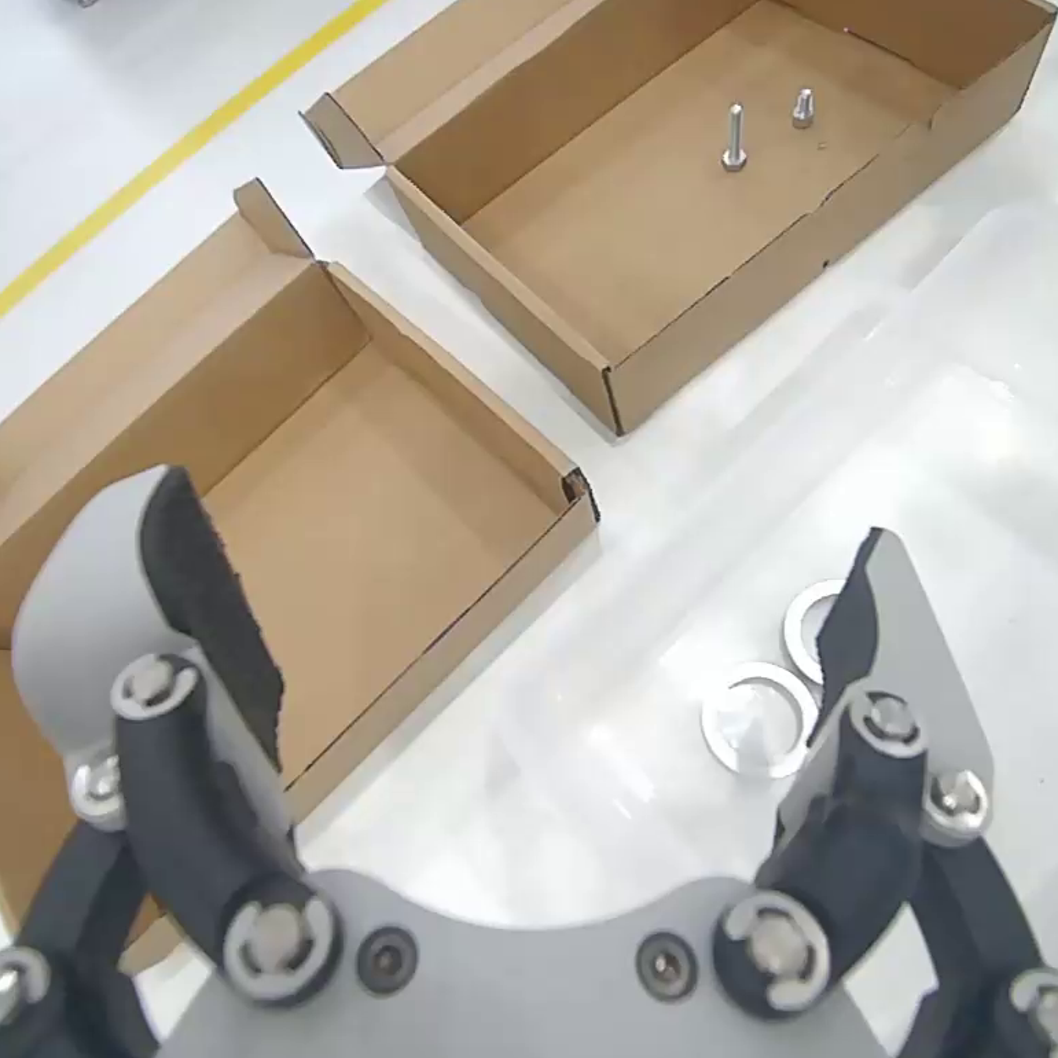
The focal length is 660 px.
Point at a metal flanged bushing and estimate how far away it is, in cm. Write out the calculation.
Position in the image: (757, 673)
Endpoints: (744, 774), (771, 664)
Apparent span = √((771 - 744)² + (774 - 664)²) = 113 px
Actual span ≈ 4.8 cm
Distance from the camera = focal length · actual span / apparent span = 660 · 4.8 / 113 = 28.0 cm
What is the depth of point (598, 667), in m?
0.320
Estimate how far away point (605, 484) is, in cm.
35.6
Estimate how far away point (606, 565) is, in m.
0.338
